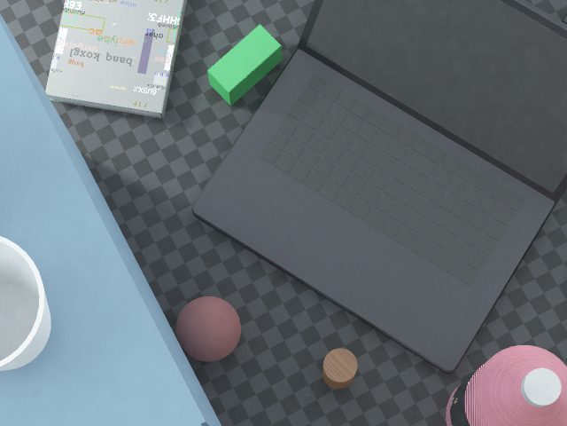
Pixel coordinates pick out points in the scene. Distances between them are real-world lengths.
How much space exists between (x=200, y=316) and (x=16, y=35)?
1.293 ft

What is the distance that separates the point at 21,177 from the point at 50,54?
609 mm

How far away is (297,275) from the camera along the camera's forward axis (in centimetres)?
140.4

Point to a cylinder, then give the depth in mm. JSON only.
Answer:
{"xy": [339, 368], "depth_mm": 1329}

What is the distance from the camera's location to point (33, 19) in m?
1.485

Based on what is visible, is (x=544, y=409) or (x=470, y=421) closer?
(x=544, y=409)

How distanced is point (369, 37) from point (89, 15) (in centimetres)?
31.1

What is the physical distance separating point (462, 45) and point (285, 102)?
8.26 inches

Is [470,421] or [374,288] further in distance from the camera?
[374,288]

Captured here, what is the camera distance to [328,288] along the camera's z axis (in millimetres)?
1401

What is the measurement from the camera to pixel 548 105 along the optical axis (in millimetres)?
1344

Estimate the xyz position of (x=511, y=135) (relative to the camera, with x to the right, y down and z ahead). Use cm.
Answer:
(23.8, -8.1, 139.2)

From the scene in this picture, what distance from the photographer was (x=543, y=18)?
1.284 metres

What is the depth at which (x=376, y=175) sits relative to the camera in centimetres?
142.7

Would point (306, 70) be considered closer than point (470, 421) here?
No

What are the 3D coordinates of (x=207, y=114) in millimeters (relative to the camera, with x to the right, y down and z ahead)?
(-83, -108, 1458)

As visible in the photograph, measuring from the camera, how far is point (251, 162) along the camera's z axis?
143.3 cm

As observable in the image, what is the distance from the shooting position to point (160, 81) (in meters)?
1.446

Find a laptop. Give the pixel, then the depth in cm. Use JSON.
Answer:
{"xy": [404, 162], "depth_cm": 143.0}
